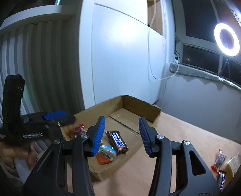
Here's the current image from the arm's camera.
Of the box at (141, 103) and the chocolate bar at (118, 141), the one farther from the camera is the box.
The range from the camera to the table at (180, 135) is 23.3 cm.
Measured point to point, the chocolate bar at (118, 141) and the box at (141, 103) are 16.1 cm apart.
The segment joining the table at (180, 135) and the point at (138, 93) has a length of 30.0 cm.
